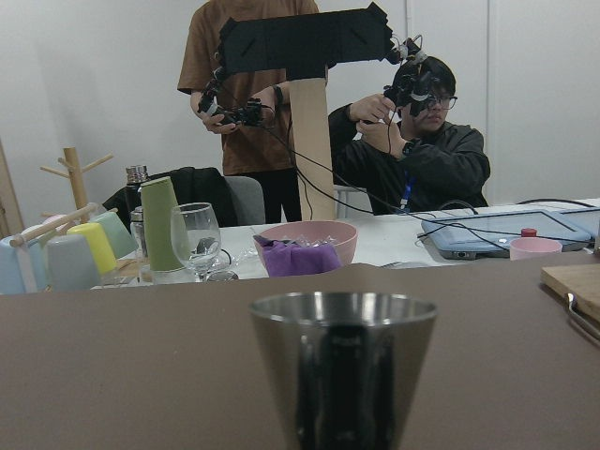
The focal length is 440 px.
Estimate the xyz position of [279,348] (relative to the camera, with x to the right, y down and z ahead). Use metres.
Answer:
(-0.008, 0.048, 0.172)

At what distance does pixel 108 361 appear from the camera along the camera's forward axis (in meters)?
0.430

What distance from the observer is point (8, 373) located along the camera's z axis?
0.424 meters

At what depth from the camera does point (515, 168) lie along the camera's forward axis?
2.485m

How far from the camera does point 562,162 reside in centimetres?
246.7

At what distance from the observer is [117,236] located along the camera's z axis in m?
0.830

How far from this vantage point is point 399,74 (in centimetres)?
116.2

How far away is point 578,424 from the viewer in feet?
0.967

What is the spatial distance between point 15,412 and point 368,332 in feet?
1.167

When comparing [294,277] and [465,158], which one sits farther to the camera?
[465,158]

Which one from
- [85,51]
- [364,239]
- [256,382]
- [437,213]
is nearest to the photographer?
[256,382]

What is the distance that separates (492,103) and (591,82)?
0.530 m

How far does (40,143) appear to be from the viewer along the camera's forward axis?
2458mm

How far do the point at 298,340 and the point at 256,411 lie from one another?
0.672ft

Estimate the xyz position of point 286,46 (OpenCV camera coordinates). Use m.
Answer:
(-0.035, -0.452, 1.087)

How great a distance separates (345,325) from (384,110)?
113.7 centimetres

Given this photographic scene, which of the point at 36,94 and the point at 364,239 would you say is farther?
the point at 36,94

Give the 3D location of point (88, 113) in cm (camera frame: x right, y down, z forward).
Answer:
(-117.9, -63.2, 242.2)

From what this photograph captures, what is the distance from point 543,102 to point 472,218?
1.752 metres

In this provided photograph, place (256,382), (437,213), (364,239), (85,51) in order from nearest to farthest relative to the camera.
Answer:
1. (256,382)
2. (364,239)
3. (437,213)
4. (85,51)

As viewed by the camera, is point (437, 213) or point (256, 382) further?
point (437, 213)

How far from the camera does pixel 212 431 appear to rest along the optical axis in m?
0.320

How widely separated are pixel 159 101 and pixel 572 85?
88.76 inches
